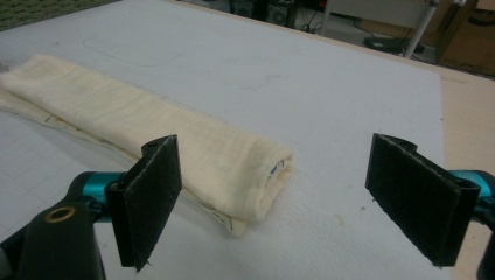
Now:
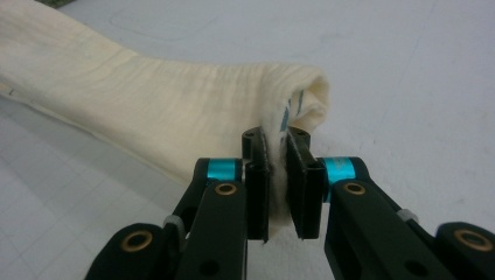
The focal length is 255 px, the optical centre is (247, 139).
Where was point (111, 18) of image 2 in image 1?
[85, 40]
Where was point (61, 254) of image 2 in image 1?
hidden
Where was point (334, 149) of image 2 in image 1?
hidden
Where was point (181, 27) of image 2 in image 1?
[153, 56]
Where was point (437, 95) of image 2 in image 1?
[342, 122]
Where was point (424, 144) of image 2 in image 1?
[331, 152]
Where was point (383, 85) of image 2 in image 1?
[308, 113]
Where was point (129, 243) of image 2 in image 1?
on the gripper
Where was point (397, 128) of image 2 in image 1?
[315, 142]
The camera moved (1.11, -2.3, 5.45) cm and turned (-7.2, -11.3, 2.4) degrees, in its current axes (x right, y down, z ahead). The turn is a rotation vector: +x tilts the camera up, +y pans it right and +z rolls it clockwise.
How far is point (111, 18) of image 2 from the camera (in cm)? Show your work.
In image 1: (85, 40)
Lens distortion: small
Corrected for the turn = (85, 40) rotated by (7.2, 11.3, -2.4) degrees = (138, 19)
Shift in x = 138 - 111 = 27 px
Pixels from centre = 138 - 247 = -109 px
Depth = (focal length × move right - pixels from centre × move ahead) / shift = (255 × 1.11 - (-109) × 5.45) / 27 = (283.05 - (-594.05)) / 27 = 877.1 / 27 = 32.5 cm
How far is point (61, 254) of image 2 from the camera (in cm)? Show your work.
In image 1: hidden, so can't triangulate
Estimated depth ≈ 13.6 cm
